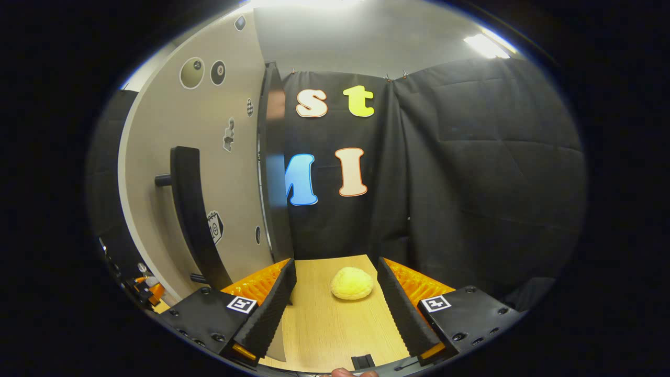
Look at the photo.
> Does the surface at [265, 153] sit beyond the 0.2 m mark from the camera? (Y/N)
Y.
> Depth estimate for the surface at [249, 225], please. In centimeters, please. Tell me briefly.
The depth of the surface at [249, 225] is 28.3 cm.
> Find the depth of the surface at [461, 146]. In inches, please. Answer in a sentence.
The camera is separated from the surface at [461, 146] by 22.5 in.
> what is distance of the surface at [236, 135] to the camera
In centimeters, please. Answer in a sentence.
The distance between the lens and the surface at [236, 135] is 23.3 cm.
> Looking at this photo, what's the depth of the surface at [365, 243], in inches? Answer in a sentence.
From the lens, the surface at [365, 243] is about 39.2 in away.
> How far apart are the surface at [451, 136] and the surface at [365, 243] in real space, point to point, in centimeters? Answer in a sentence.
The actual distance between the surface at [451, 136] and the surface at [365, 243] is close to 84.2 cm.
